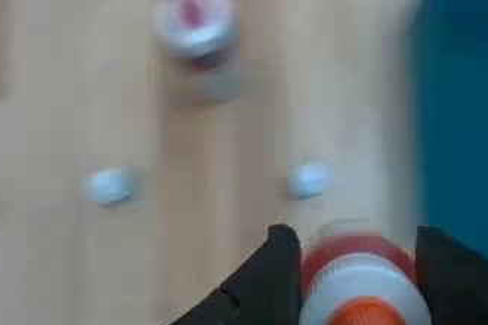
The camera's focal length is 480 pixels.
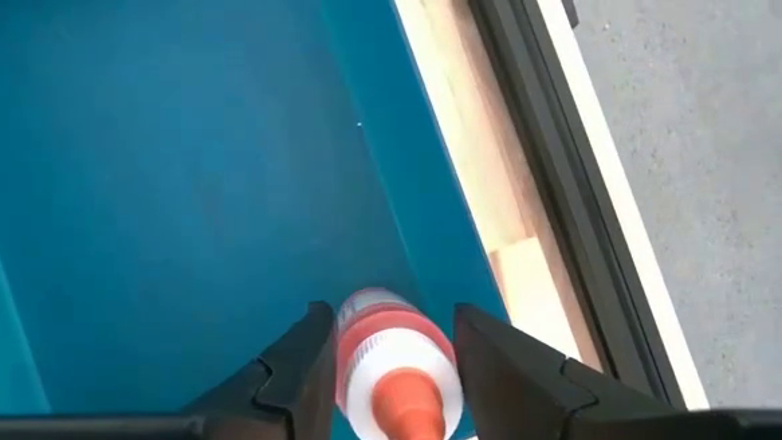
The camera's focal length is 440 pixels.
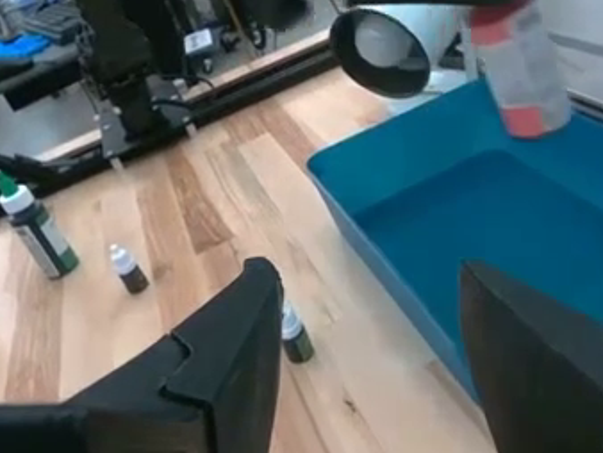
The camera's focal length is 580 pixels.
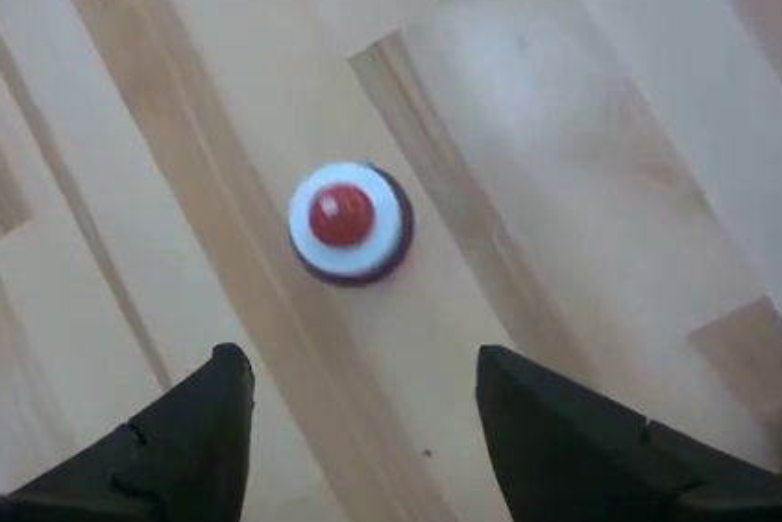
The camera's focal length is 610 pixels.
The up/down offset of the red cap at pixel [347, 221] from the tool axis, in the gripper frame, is 1.5 cm up.
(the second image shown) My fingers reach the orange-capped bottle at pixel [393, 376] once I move 0.2 cm left, 0.2 cm down and 2.0 cm back.
